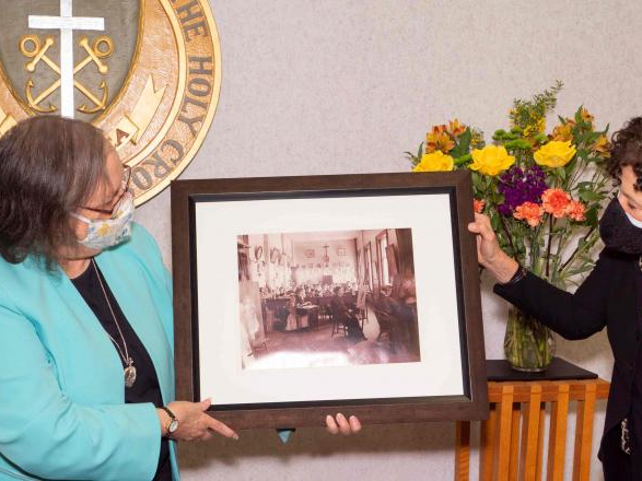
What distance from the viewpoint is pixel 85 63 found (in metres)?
2.56

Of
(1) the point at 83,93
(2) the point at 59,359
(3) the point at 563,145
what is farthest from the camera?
(1) the point at 83,93

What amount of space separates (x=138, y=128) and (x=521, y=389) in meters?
1.52

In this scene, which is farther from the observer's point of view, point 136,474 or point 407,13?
point 407,13

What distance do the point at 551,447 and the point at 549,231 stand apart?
0.66m

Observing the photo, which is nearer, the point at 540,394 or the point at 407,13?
the point at 540,394

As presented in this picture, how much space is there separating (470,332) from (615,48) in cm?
150

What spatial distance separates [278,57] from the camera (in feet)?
8.64

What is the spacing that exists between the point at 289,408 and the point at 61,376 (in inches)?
20.0

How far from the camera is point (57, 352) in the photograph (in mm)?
1607

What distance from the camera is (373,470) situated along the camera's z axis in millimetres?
2816

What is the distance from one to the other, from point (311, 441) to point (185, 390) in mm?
1158

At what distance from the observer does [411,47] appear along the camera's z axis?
8.69ft

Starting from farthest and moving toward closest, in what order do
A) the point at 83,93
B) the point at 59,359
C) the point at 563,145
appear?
the point at 83,93
the point at 563,145
the point at 59,359

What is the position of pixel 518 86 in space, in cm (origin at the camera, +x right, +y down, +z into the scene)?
(72, -56, 269)

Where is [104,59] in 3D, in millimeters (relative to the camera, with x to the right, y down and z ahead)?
(-730, -612, 2568)

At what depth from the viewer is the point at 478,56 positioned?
8.76 ft

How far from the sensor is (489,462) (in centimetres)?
242

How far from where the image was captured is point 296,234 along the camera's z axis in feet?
6.02

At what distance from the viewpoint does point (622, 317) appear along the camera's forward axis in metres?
1.79

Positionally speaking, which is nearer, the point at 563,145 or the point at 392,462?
the point at 563,145

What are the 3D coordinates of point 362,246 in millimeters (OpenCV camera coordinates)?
(103, 15, 1839)

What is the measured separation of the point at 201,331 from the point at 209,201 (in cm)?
31
